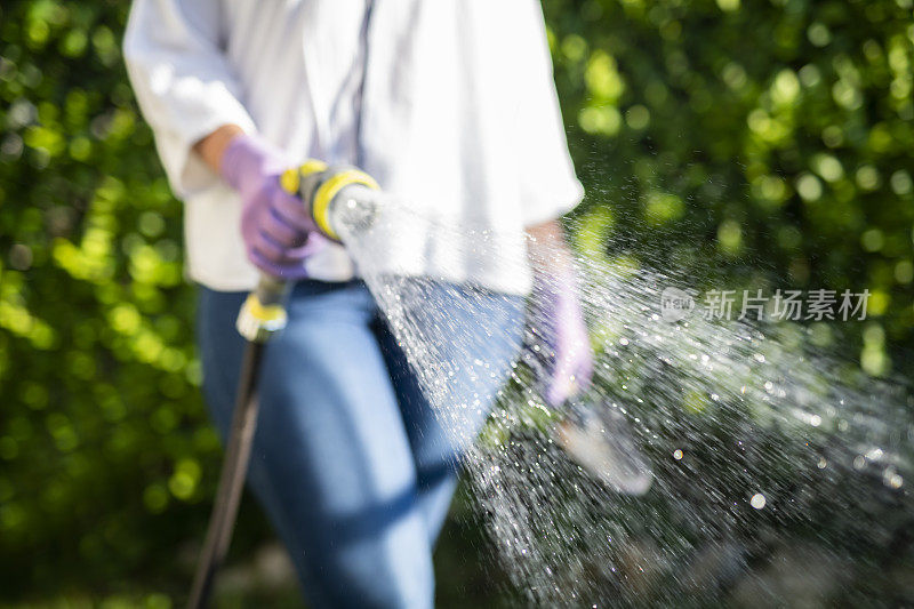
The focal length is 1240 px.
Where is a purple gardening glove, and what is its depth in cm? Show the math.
Location: (269, 209)
Edge pixels: (239, 136), (297, 278)
Apparent span = √((297 - 239)² + (278 - 136)²) = 153 px
Physical span ≈ 14.5 cm
Depth = focal length × physical span / apparent span = 1240 × 14.5 / 153 = 117.5 cm
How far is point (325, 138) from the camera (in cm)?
122.6
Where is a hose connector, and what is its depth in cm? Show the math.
Location: (263, 311)
Edge pixels: (249, 341), (278, 279)
Apparent span = √((278 - 249)² + (341 - 279)²) = 68 px
Physical span ≈ 6.6 cm
Depth = focal length × physical span / apparent span = 1240 × 6.6 / 68 = 120.4 cm
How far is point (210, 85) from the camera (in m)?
1.216
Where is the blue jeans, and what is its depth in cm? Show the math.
Location: (355, 434)
Edge pixels: (335, 283), (378, 606)
Apparent span = √((378 - 335)² + (606 - 283)²) = 326 px
Physical span ≈ 31.7 cm
Depth = focal length × physical span / apparent span = 1240 × 31.7 / 326 = 120.6 cm
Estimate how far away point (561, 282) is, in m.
1.366
